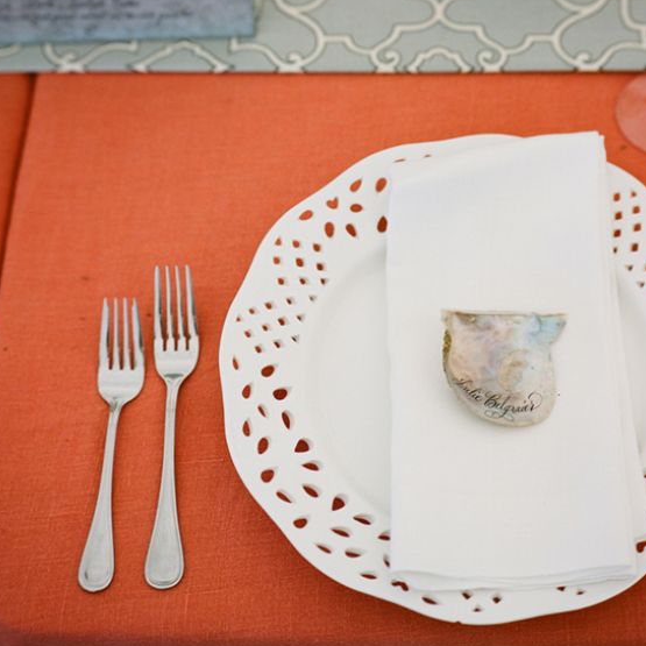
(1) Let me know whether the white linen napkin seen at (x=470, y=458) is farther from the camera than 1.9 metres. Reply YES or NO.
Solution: NO.
